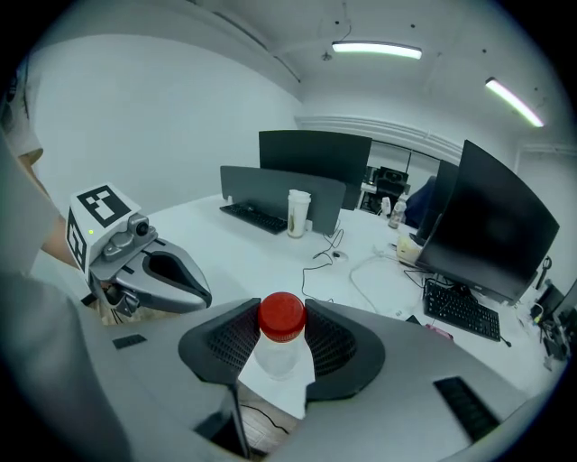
Tell me how far into the scene the bottle @ column 275, row 356 sits, measured from the camera.
(A) 0.44 metres (B) 0.21 metres (C) 0.31 metres
B
Check the photo: how much farther is point column 404, row 187 than point column 303, row 226?
(A) 1.19 metres (B) 0.64 metres
A
Which sits closer to the camera, point column 171, row 148 or point column 248, row 179, in this frame?
(A) point column 248, row 179 (B) point column 171, row 148
A
